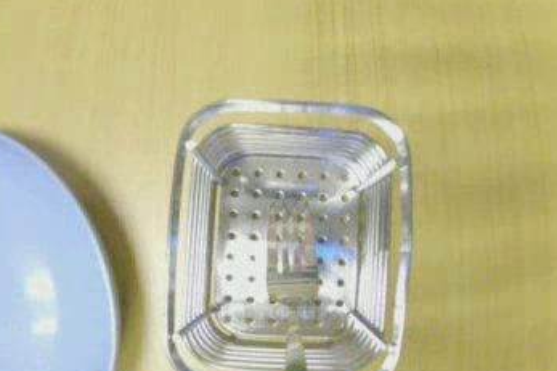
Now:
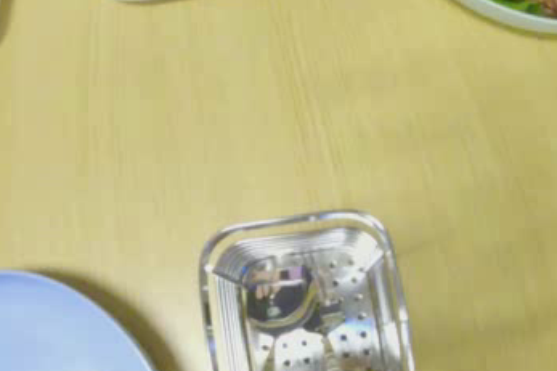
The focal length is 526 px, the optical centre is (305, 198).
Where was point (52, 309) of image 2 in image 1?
[6, 173]
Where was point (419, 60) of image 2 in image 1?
out of view
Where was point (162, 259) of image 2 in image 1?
[137, 134]
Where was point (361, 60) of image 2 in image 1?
out of view
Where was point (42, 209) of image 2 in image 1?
[15, 69]
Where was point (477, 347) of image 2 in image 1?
[452, 296]
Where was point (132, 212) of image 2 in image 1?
[111, 84]
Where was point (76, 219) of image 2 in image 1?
[49, 83]
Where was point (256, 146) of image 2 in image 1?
[263, 35]
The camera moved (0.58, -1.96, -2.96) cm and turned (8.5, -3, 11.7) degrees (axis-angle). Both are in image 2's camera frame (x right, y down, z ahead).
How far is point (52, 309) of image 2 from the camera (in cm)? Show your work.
Match in image 1: (6, 173)
Lens distortion: too large to triangulate
Depth by eye: about 28.0 cm
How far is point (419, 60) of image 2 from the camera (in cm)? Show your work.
Match in image 1: out of view, so can't triangulate
Depth by eye: about 33.2 cm
